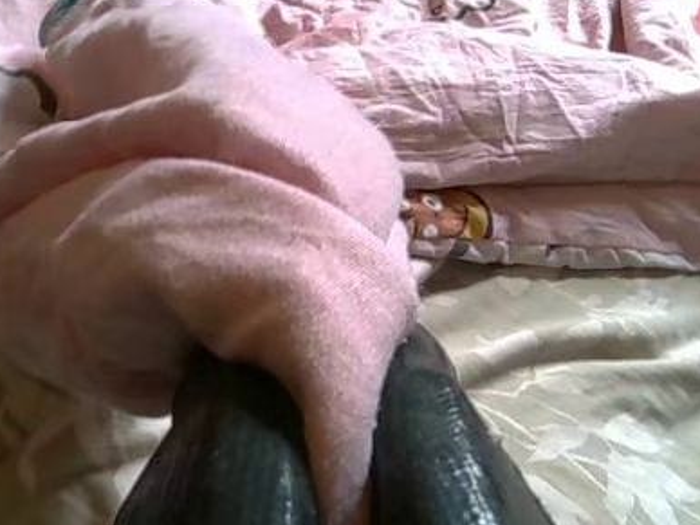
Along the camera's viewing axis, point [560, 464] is 0.375 meters out.
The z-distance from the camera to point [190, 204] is 0.078 meters.
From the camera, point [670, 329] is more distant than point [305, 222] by 0.377 meters.
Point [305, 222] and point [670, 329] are 0.427 meters apart.
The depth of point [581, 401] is 0.404 meters.
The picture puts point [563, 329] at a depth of 0.429 meters.
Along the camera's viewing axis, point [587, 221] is 0.462 meters out.
